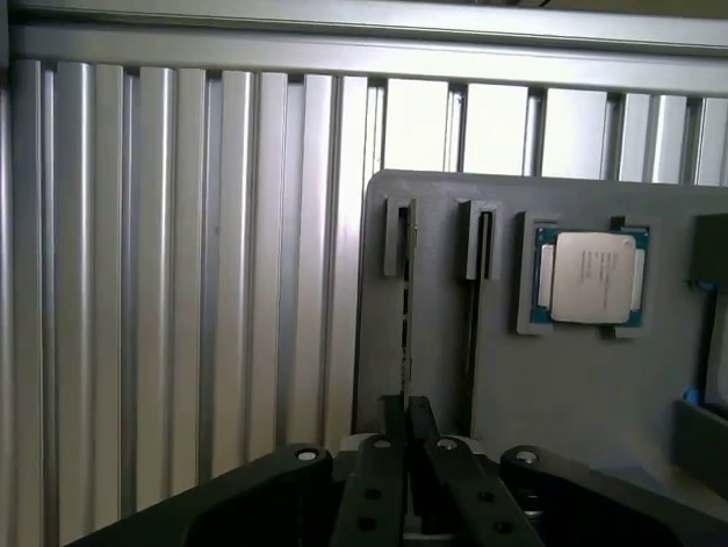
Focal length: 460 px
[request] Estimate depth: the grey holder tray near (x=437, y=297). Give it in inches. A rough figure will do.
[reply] Roughly 9 in.
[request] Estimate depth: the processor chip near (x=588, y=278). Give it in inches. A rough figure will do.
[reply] Roughly 8 in.
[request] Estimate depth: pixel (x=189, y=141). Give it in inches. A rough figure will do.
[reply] Roughly 9 in.
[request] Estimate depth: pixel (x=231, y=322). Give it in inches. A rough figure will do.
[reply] Roughly 9 in.
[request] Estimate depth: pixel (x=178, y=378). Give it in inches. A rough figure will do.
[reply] Roughly 9 in.
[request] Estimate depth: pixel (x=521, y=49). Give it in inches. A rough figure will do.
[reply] Roughly 9 in.
